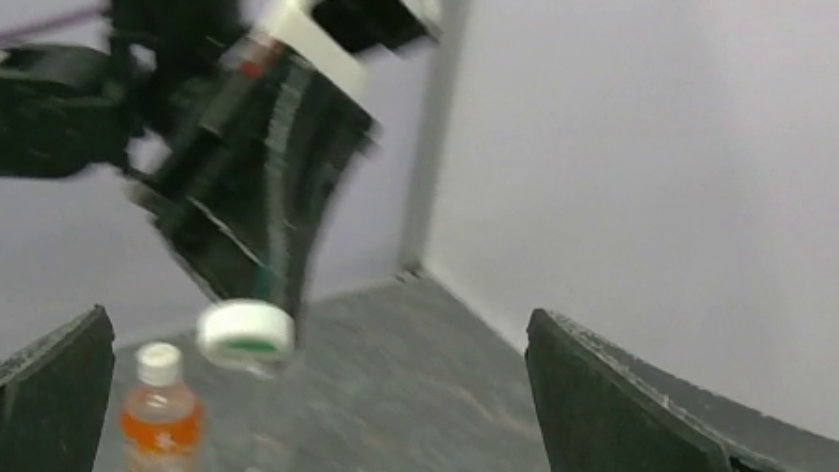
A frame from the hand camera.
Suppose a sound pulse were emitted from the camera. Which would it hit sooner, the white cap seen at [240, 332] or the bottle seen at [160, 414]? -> the white cap
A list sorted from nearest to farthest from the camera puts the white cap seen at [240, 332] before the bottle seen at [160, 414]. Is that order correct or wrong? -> correct
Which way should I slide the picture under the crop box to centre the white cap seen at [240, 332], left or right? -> right
